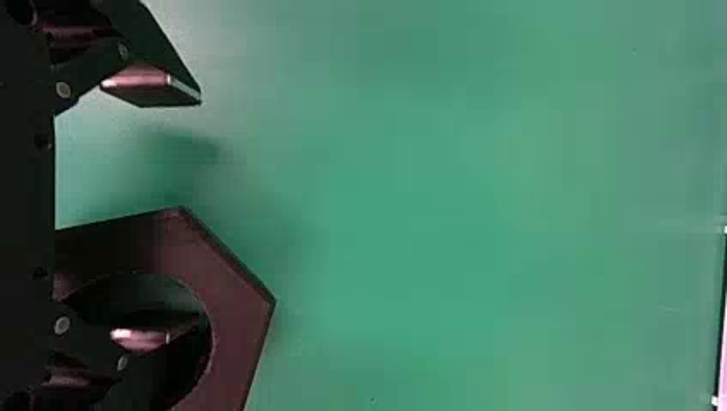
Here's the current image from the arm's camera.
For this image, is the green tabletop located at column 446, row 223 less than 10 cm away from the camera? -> nope
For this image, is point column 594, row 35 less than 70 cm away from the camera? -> yep
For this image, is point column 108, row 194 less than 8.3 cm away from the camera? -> nope
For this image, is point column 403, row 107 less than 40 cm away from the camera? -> yep
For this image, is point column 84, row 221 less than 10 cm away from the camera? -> nope
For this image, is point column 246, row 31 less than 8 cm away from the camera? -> nope
